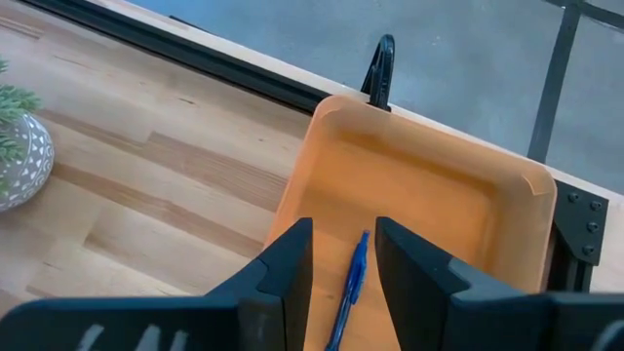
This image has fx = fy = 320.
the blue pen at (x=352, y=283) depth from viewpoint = 26.6 centimetres
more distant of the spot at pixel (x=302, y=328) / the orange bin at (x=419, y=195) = the orange bin at (x=419, y=195)
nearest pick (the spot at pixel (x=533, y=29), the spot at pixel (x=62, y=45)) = the spot at pixel (x=62, y=45)
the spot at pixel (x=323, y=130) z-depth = 27.2 centimetres
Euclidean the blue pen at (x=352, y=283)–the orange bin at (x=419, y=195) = 10.1 centimetres
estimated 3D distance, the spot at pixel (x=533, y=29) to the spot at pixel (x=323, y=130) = 158.3 centimetres
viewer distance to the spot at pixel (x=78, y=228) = 26.8 centimetres
